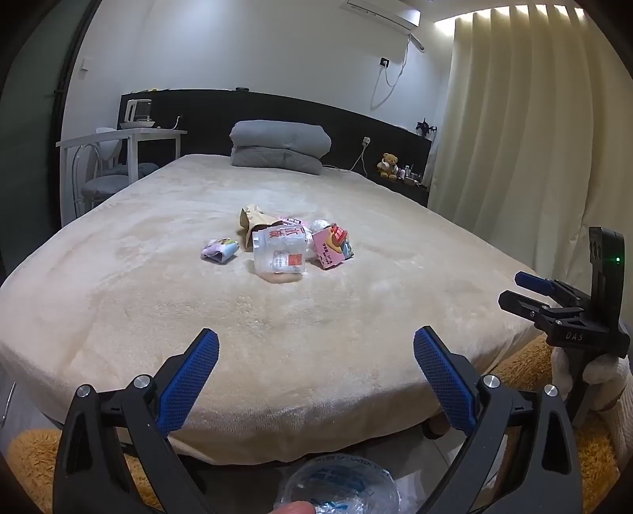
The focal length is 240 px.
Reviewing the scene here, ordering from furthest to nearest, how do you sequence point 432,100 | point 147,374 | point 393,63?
point 432,100 > point 393,63 > point 147,374

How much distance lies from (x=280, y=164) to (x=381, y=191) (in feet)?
2.241

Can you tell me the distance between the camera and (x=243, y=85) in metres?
1.560

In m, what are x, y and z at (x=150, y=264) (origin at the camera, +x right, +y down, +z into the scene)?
(-0.227, 0.001, 0.275)

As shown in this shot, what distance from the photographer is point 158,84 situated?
4.244ft

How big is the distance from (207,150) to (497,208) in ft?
7.366

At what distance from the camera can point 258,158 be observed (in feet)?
4.783

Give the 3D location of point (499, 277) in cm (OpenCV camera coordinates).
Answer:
(50.1, 3.7, 53.7)

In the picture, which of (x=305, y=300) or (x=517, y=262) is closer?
(x=305, y=300)

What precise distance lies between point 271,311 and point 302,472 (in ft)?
1.299

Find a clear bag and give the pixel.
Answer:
(336, 486)

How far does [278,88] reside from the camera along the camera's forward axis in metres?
1.657

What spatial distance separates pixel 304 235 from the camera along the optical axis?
1.102 feet

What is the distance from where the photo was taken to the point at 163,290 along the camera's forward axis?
0.248 m

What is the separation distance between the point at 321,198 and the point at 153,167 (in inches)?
58.39

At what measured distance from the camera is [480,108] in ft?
4.730

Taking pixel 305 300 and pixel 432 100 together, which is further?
pixel 432 100

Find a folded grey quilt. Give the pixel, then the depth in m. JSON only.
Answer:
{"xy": [281, 143], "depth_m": 1.456}

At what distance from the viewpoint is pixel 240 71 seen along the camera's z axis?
1.486 m
